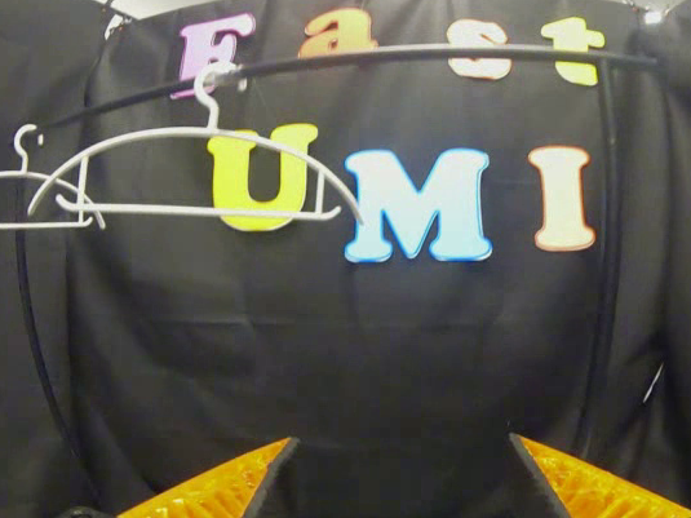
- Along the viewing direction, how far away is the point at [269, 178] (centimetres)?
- 100.8 centimetres.
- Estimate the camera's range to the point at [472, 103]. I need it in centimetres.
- 94.0 centimetres.
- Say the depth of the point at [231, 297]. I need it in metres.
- 1.016 metres.
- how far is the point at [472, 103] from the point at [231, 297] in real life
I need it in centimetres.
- 81.9 centimetres.
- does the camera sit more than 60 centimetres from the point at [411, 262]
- Yes.
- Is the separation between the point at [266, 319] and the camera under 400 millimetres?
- No.
